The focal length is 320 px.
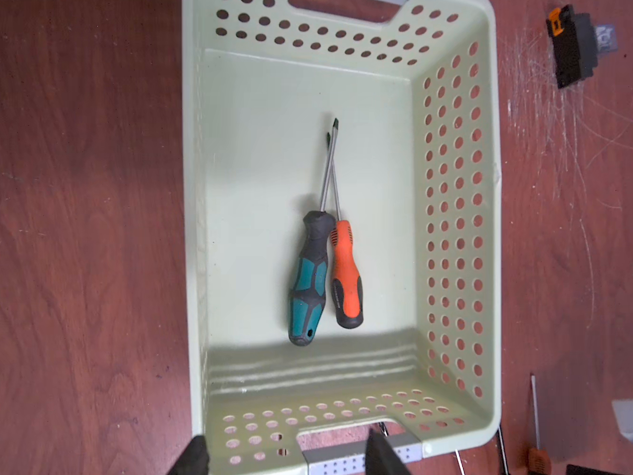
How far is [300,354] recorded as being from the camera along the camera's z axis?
0.265 metres

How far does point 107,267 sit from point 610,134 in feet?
1.774

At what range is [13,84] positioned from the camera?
0.709 feet

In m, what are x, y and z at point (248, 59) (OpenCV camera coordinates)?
(-0.057, -0.137, 0.270)

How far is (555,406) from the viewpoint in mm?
355

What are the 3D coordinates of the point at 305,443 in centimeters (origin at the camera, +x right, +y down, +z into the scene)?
(-1.0, 16.4, 26.0)

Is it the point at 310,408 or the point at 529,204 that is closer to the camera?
the point at 310,408

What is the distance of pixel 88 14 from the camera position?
0.773 feet

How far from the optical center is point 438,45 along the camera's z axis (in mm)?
276

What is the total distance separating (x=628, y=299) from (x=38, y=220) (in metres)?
0.598

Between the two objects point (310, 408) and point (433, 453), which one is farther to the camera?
point (310, 408)

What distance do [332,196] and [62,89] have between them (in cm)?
21.9

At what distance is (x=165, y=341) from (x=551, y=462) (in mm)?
415

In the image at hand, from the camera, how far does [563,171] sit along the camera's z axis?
379 mm

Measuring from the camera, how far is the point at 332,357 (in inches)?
10.80

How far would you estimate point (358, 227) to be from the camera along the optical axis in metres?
0.292

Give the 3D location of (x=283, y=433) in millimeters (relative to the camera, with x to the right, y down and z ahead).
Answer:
(-24, 127, 210)

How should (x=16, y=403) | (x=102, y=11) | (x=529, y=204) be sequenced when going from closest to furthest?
1. (x=16, y=403)
2. (x=102, y=11)
3. (x=529, y=204)

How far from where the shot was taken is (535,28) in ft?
1.237

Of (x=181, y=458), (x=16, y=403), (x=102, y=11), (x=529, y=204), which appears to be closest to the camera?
(x=181, y=458)

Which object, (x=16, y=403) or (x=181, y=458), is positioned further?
(x=16, y=403)

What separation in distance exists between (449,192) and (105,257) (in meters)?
0.276

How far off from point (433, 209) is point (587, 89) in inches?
10.39
